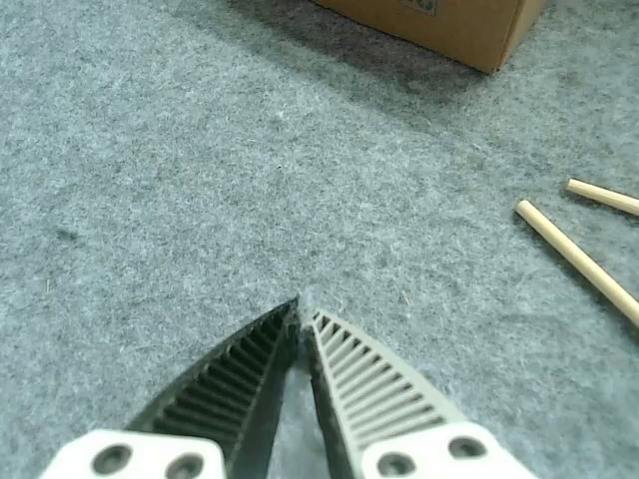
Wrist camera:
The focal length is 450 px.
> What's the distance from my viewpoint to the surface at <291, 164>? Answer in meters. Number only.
0.196
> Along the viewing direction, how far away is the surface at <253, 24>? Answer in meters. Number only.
0.232
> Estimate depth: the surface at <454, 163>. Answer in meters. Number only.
0.188
